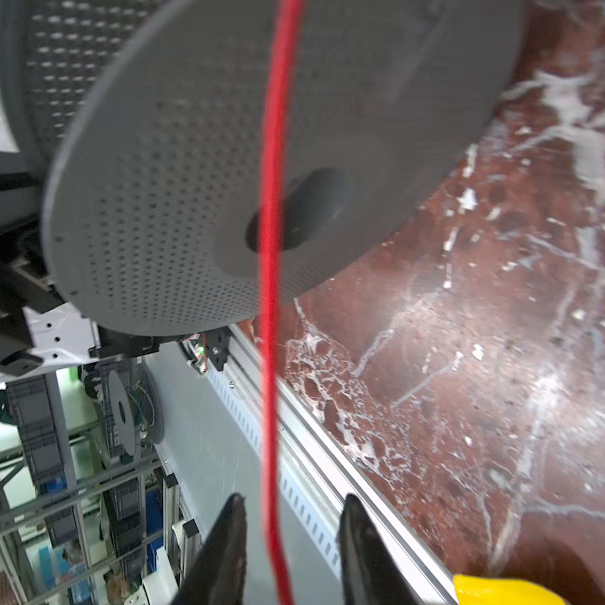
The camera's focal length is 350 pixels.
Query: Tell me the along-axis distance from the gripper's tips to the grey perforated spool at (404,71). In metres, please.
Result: 0.067 metres
